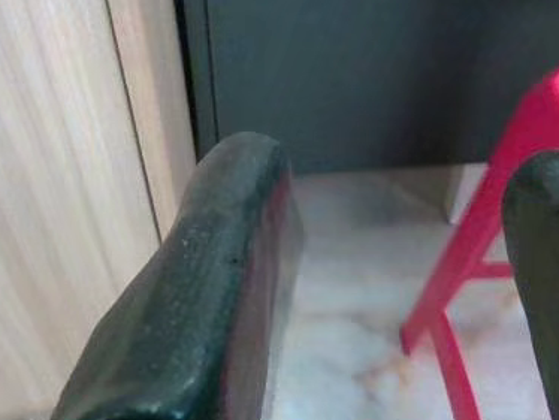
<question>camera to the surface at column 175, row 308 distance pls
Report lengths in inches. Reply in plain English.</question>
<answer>The estimated depth of the surface at column 175, row 308 from the camera is 2.5 inches.</answer>
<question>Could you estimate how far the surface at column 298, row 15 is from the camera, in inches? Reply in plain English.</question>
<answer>Seen from the camera, the surface at column 298, row 15 lies at a depth of 20.6 inches.</answer>
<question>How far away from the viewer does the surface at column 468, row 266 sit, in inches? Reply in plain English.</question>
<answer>The depth of the surface at column 468, row 266 is 24.0 inches.</answer>
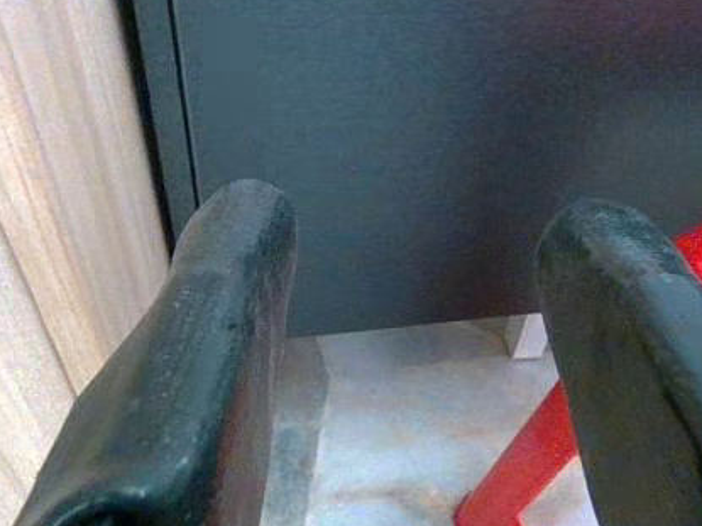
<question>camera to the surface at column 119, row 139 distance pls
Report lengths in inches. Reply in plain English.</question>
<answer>The estimated depth of the surface at column 119, row 139 from the camera is 12.8 inches.</answer>
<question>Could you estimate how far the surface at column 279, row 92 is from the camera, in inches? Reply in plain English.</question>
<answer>Seen from the camera, the surface at column 279, row 92 lies at a depth of 15.1 inches.</answer>
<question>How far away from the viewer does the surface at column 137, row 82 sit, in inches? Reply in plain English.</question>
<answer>The depth of the surface at column 137, row 82 is 14.8 inches.</answer>
